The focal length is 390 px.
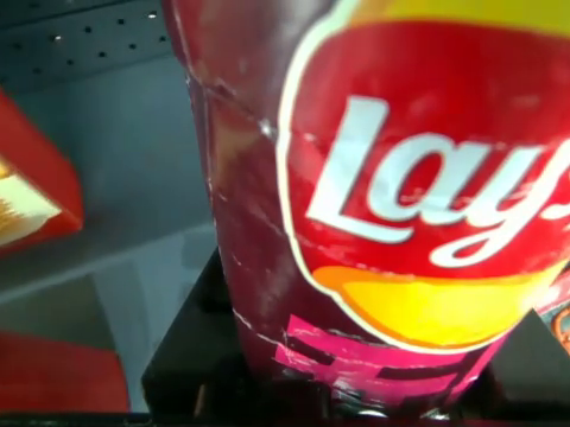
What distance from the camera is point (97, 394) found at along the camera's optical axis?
204mm

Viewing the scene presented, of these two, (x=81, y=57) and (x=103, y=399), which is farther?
(x=81, y=57)

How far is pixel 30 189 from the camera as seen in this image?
0.699 ft

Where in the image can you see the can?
(409, 201)

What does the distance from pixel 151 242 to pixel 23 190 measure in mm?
73

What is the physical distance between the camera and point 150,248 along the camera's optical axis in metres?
0.251

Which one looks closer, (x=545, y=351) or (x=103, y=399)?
(x=545, y=351)

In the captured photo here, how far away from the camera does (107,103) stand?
0.295 meters

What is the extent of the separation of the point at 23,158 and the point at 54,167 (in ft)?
0.108

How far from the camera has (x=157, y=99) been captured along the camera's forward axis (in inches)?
11.79

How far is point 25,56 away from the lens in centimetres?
28.0

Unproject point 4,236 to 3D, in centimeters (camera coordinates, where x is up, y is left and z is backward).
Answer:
(-1.3, 15.8, -23.2)

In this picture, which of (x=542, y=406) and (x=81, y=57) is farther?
(x=81, y=57)

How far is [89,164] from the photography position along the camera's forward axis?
27.5 cm

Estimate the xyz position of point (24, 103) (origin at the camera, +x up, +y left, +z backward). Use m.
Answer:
(0.078, 0.186, -0.293)

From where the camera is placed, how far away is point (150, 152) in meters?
0.281

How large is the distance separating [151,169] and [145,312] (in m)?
0.098

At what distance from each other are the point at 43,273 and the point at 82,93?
0.136 m
